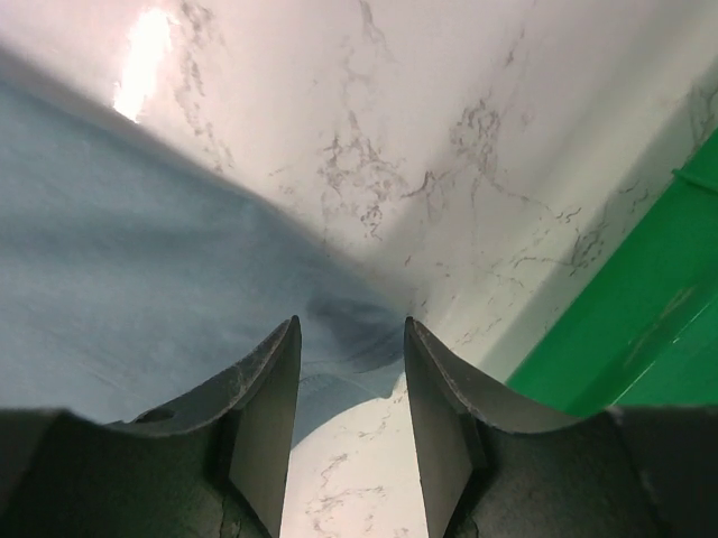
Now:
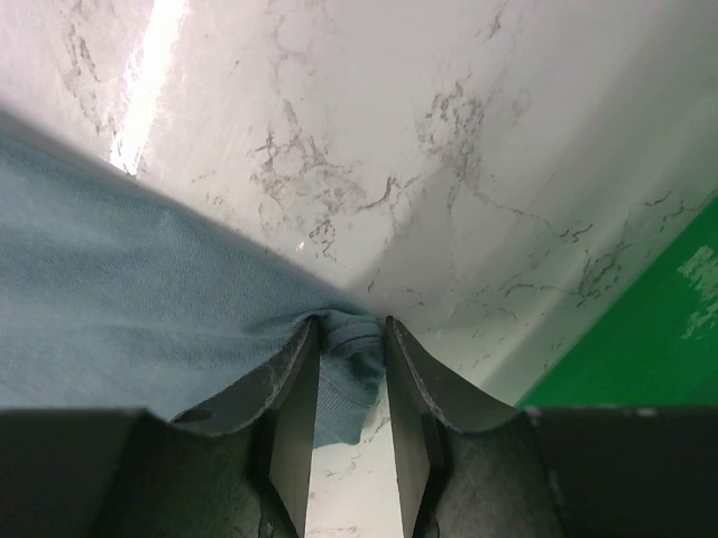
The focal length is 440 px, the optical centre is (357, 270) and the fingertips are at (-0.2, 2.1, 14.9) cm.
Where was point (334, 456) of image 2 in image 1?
[367, 416]
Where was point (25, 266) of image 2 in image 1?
[123, 245]
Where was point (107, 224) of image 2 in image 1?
[199, 211]
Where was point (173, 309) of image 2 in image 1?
[241, 282]
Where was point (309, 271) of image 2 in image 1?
[358, 249]
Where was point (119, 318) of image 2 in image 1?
[196, 290]
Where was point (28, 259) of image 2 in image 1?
[125, 239]
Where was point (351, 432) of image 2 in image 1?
[386, 389]
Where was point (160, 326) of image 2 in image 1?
[233, 297]
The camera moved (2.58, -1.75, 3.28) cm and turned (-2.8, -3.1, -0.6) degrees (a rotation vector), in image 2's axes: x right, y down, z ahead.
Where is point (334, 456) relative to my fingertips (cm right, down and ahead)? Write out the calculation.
Match in image 1: (367, 416)
Lens distortion: small
With the camera's turn undone = (367, 416) rotated by (2.8, 3.1, 0.6) degrees = (389, 393)
Shift in y = 393 - 456 = -63 px
Pixels from centre = 393 - 270 = 123 px
Depth = (focal length · move down - pixels from centre · move ahead) / shift = (440 · (-1.75) - 123 · 3.28) / (-63) = (-770 - 403.44) / (-63) = -1173.44 / (-63) = 18.6 cm
Right of the camera = (x - centre x) · depth / focal length = (334 - 357) · 18.6 / 440 = -1.0 cm
Down from the camera = (y - centre y) · depth / focal length = (456 - 270) · 18.6 / 440 = 7.9 cm
From the fingertips = (right, down, depth) - fingertips = (-1.0, 7.9, 18.6) - (-0.2, 2.1, 14.9) = (-0.8, 5.8, 3.7) cm
Would closing now pinch that exact spot? no
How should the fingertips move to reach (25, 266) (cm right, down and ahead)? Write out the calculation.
Match in image 1: (123, 245)
Lens distortion: small
With the camera's turn undone = (123, 245) rotated by (2.8, 3.1, 0.6) degrees = (152, 222)
Shift in x = 152 - 25 = 127 px
Pixels from centre = 152 - 357 = -205 px
Depth = (focal length · move right - pixels from centre · move ahead) / shift = (440 · 2.58 - (-205) · 3.28) / 127 = (1135.2 - (-672.4)) / 127 = 1807.6 / 127 = 14.2 cm
Right of the camera = (x - centre x) · depth / focal length = (25 - 357) · 14.2 / 440 = -10.7 cm
Down from the camera = (y - centre y) · depth / focal length = (266 - 270) · 14.2 / 440 = -0.1 cm
From the fingertips = (right, down, depth) - fingertips = (-10.7, -0.1, 14.2) - (-0.2, 2.1, 14.9) = (-10.5, -2.2, -0.7) cm
Would closing now pinch that exact spot? no
